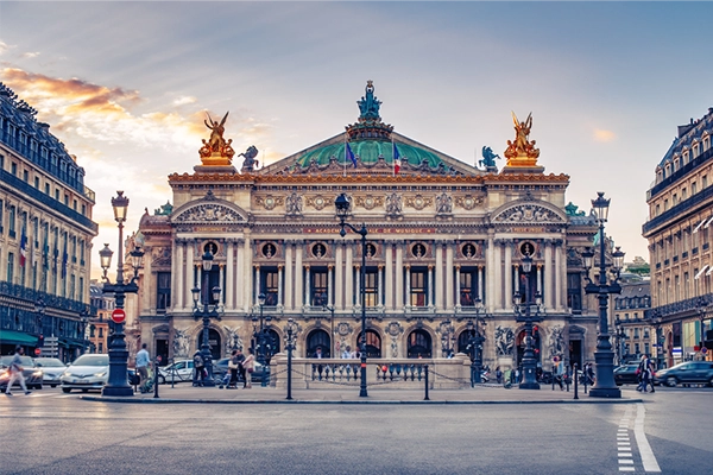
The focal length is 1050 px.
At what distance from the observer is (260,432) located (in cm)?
1981

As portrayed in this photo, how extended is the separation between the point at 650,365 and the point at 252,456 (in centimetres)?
3598

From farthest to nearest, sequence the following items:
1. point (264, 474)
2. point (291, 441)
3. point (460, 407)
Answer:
point (460, 407), point (291, 441), point (264, 474)

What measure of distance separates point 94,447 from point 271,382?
37.5 m

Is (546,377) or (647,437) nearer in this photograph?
(647,437)

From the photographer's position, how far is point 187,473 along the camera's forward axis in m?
13.5

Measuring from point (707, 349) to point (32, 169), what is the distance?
4818cm

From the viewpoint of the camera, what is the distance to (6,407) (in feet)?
89.9

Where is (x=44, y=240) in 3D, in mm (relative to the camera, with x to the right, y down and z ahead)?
(-22503, 214, 75750)

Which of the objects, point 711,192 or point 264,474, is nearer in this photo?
point 264,474

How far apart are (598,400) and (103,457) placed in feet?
74.9

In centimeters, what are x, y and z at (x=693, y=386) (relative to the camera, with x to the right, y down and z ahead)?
(1885, 834, 5875)

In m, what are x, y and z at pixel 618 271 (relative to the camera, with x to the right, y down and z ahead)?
(13.88, 1.79, 55.62)

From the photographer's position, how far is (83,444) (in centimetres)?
1683

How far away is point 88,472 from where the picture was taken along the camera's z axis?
44.2ft

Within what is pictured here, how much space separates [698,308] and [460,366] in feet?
94.7

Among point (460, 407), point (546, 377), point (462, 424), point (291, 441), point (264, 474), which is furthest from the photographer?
point (546, 377)

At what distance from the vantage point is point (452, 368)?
162 feet

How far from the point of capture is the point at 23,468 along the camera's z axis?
13.6m

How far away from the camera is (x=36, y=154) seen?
7419 centimetres

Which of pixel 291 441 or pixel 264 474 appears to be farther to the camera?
pixel 291 441

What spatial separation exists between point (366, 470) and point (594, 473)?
302cm

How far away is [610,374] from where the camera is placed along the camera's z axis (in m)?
36.7
